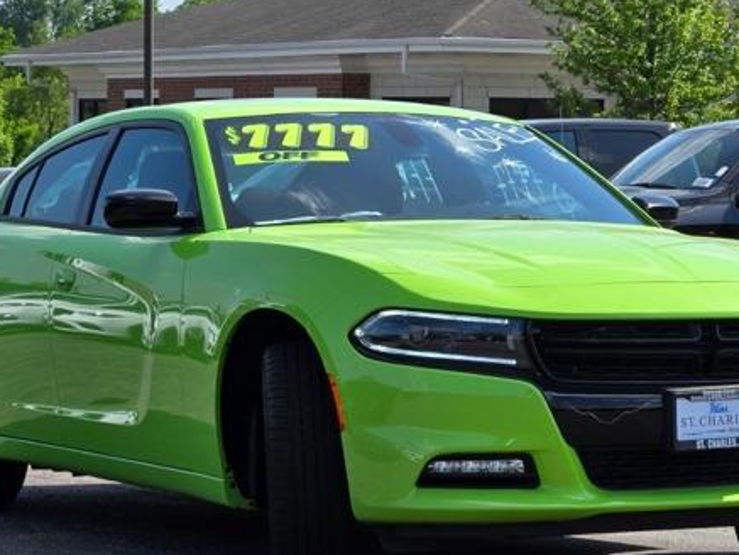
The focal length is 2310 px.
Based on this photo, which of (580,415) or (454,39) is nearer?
(580,415)

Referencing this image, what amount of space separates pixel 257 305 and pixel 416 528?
91cm

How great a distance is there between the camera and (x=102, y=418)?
8281mm

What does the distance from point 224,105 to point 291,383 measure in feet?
5.89

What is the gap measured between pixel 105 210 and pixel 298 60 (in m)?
30.5

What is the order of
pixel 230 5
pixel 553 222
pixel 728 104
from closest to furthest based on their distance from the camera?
pixel 553 222 < pixel 728 104 < pixel 230 5

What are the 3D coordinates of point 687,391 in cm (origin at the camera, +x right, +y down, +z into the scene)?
(93, 34, 678)

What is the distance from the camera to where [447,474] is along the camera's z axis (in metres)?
6.70

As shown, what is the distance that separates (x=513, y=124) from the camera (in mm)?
8901

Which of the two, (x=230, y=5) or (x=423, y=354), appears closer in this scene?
(x=423, y=354)

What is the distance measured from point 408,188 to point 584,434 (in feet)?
5.53

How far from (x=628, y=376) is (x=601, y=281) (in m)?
0.31

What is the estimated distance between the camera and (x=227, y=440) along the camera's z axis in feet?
24.3

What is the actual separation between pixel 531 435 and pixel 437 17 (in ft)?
96.3

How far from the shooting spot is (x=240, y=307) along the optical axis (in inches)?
285

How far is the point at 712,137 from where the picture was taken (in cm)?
1670

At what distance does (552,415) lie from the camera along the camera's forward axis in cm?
667

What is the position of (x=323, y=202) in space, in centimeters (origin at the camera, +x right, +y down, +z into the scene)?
(-16, -26, 795)

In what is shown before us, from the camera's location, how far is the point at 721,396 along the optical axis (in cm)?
683

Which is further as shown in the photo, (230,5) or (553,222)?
(230,5)

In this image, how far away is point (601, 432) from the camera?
22.0 feet

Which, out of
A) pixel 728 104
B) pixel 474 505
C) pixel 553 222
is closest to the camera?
pixel 474 505

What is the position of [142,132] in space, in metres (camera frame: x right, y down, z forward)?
(-0.85, -0.54, 8.69)
